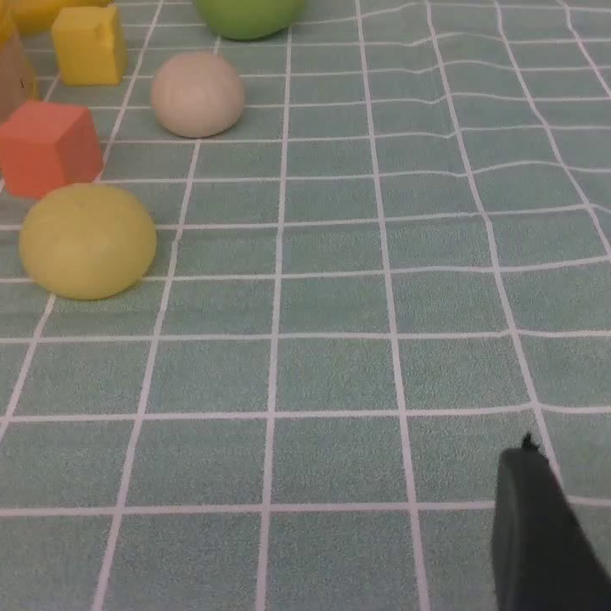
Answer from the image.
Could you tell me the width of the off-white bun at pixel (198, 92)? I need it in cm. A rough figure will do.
approximately 5 cm
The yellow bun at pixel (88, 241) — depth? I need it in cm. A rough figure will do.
approximately 32 cm
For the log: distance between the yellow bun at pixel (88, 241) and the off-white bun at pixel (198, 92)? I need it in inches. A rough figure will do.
approximately 5 in
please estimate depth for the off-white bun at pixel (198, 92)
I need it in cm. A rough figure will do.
approximately 41 cm
